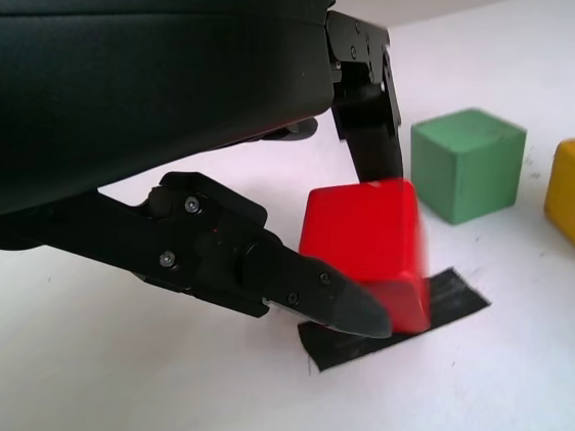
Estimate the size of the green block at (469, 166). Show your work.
True size ≈ 5.6 cm
Opposite edges: (469, 110), (469, 219)
Size in pixels = 219 - 110 = 109 px
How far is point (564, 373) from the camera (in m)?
0.141
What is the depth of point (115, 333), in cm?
18.0
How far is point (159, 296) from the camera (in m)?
0.192
